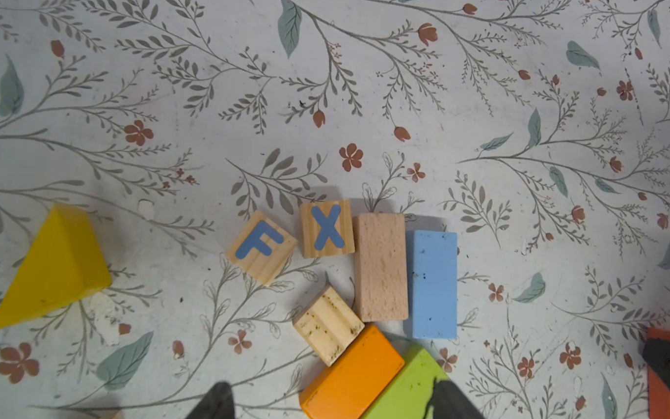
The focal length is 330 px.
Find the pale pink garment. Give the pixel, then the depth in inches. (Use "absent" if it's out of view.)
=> absent
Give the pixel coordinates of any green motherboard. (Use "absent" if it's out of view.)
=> absent
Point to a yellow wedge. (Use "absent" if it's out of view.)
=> column 52, row 267
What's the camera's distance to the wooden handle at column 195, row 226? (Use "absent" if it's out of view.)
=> absent
